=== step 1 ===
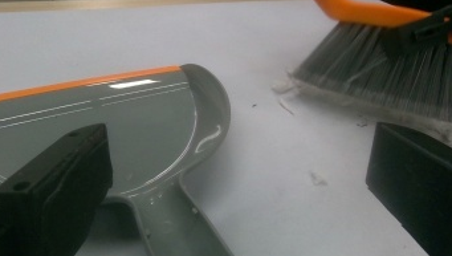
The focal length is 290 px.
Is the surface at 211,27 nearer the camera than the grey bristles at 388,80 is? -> no
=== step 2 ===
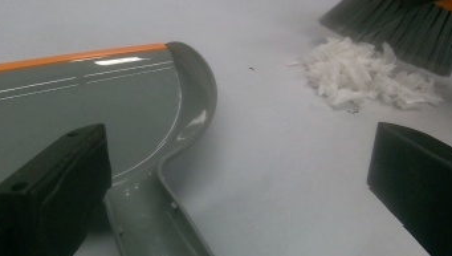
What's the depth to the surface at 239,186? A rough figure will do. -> about 18 centimeters
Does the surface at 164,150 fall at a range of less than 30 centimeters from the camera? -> yes
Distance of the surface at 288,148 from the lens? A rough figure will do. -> about 21 centimeters
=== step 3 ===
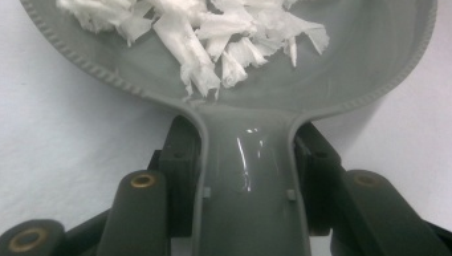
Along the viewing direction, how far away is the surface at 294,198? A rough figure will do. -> about 8 centimeters
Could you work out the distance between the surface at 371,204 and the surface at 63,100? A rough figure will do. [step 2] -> about 21 centimeters
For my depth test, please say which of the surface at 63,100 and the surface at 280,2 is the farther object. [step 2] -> the surface at 280,2
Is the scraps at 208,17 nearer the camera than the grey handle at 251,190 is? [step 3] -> no
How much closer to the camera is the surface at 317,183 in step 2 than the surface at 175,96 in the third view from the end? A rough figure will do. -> 5 centimeters
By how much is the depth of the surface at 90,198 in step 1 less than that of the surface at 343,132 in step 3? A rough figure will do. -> 5 centimeters
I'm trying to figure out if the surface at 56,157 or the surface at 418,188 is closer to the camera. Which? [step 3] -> the surface at 56,157
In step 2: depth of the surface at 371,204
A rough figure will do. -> about 19 centimeters
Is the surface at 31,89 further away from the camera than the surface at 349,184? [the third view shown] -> yes
